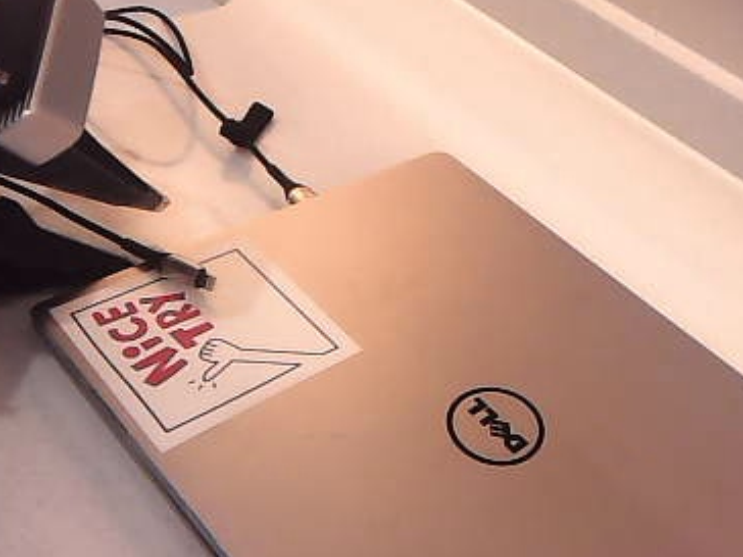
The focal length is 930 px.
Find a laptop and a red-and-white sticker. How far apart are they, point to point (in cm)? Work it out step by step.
Laptop: pixel (415, 404), depth ~ 37.7 cm
Red-and-white sticker: pixel (188, 356), depth ~ 37.6 cm
Difference across the image ~ 9.3 cm
Depth difference = 37.7 - 37.6 = 0.1 cm
Total distance = sqrt(difference across the image**2 + depth difference**2) = sqrt(9.3**2 + 0.1**2) = 9.3 cm
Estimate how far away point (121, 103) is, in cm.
52.9
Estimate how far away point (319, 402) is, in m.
0.370
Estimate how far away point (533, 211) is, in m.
0.523
